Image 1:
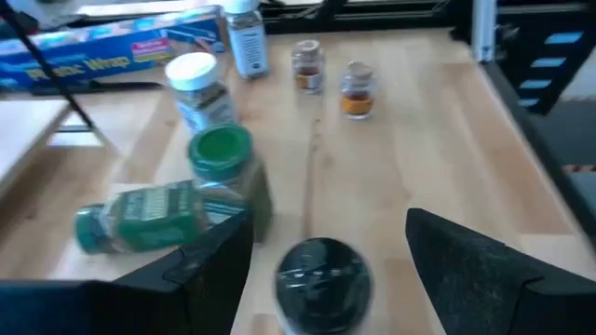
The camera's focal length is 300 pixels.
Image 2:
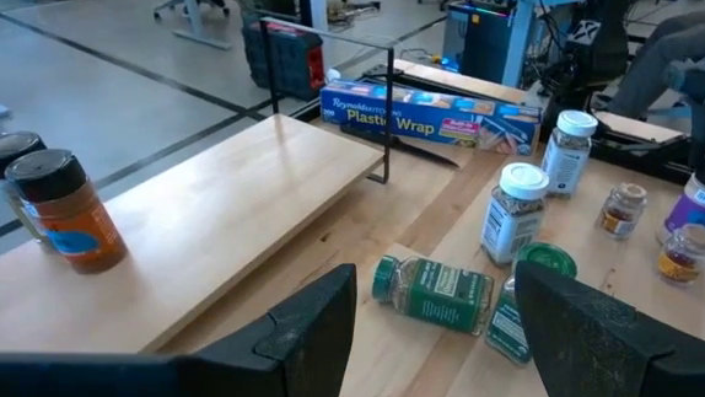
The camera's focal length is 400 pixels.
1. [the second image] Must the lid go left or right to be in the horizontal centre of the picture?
left
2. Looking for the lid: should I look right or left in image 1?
left
